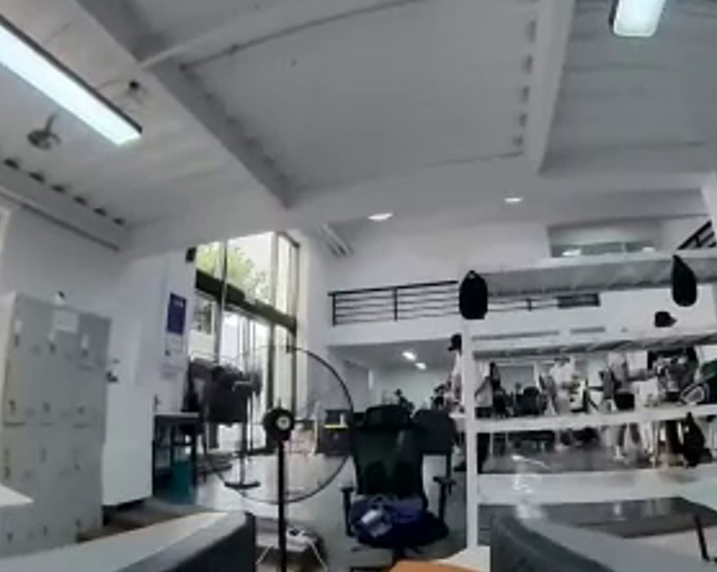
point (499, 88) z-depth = 2.32 m
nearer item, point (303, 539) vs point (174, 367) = Point (303, 539)
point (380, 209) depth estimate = 3.23 m
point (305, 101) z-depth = 2.47 m
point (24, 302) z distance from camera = 2.47 m
